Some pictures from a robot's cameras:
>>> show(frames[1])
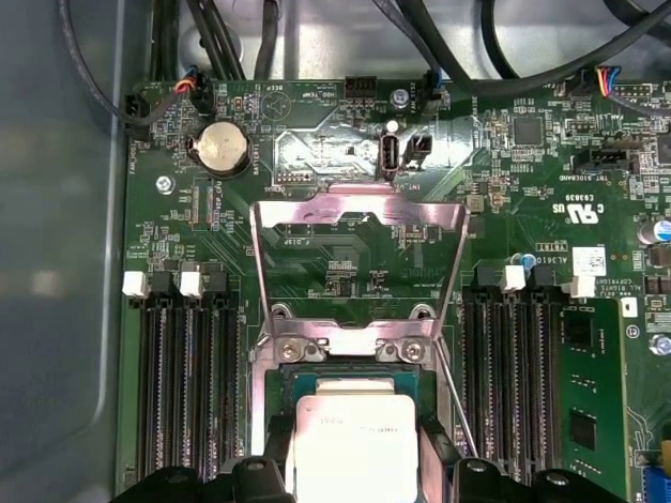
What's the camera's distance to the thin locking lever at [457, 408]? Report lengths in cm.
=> 16.0 centimeters
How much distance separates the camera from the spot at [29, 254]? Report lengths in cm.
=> 11.9 centimeters
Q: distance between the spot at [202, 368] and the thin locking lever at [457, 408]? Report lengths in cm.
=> 9.8 centimeters
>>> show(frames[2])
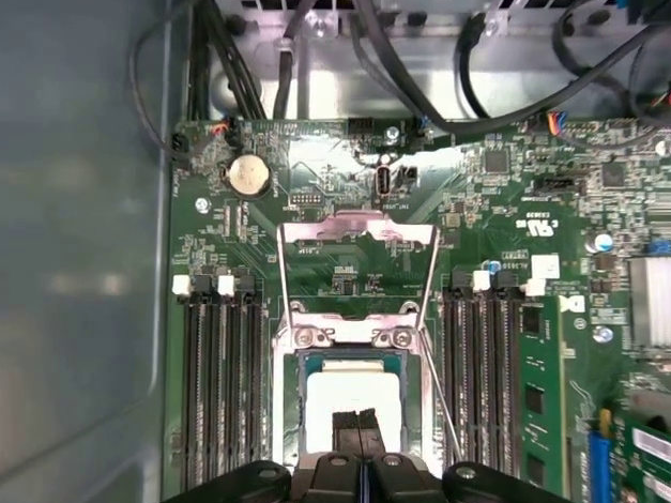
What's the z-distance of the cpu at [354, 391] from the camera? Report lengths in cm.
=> 19.4 centimeters
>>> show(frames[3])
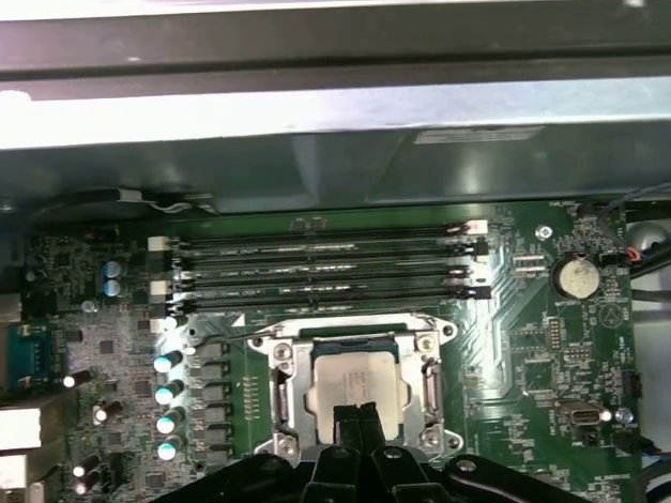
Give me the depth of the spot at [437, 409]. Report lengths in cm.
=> 20.4 centimeters
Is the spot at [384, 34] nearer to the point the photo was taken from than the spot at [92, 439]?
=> yes
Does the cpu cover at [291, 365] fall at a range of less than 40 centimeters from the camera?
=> yes
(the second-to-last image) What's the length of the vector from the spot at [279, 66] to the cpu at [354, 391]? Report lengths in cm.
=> 17.5 centimeters
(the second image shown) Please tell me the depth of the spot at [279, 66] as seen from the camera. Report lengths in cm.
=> 23.4 centimeters
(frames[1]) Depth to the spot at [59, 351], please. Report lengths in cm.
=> 13.2 centimeters
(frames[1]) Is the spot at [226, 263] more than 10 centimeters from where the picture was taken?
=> yes
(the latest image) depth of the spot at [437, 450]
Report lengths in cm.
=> 20.4 centimeters
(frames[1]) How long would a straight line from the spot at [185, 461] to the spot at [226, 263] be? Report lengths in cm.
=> 7.7 centimeters
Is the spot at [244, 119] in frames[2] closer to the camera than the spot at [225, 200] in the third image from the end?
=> no
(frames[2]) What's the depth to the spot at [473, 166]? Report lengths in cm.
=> 21.2 centimeters
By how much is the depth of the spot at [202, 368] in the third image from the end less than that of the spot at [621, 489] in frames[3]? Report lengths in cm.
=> 5.0 centimeters
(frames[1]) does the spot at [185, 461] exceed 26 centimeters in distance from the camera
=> no
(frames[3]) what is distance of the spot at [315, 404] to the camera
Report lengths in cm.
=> 20.0 centimeters
